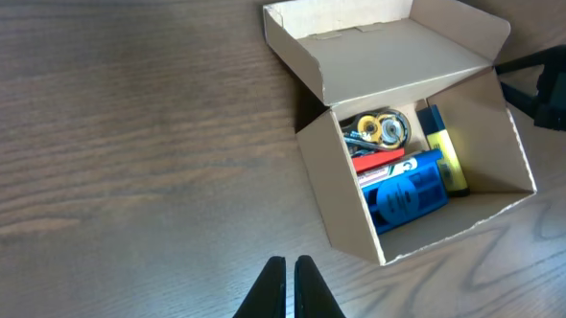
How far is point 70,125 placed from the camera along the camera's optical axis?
0.958 ft

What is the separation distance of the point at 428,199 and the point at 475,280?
0.14 meters

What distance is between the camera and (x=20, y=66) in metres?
0.29

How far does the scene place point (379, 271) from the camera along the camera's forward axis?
0.35 metres

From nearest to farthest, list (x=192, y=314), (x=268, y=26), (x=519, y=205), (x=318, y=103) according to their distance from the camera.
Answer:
1. (x=192, y=314)
2. (x=268, y=26)
3. (x=318, y=103)
4. (x=519, y=205)

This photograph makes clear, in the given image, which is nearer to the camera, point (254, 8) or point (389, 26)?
point (254, 8)

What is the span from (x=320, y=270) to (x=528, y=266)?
0.995ft

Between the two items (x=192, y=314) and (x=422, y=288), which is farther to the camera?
(x=422, y=288)

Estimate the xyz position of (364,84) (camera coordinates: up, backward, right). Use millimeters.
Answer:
(66, -278, 73)

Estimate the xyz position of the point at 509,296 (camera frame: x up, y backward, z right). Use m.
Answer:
(-0.181, -0.398, 0.298)

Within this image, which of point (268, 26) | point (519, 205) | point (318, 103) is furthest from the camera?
point (519, 205)

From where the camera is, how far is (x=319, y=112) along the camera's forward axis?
0.36m

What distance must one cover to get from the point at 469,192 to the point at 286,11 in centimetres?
30.1

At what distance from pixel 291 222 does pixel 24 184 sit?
0.25 metres

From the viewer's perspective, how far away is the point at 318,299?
0.217 feet

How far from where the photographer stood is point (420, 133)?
1.286ft

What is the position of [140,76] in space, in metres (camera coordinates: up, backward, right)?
(0.083, -0.314, -0.143)

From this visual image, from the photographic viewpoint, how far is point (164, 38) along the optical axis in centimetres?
32.5

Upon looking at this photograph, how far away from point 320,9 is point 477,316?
1.371 ft

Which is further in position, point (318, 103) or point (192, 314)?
point (318, 103)

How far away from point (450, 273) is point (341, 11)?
0.34 metres

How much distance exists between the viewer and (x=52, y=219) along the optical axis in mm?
278

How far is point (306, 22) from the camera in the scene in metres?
0.35
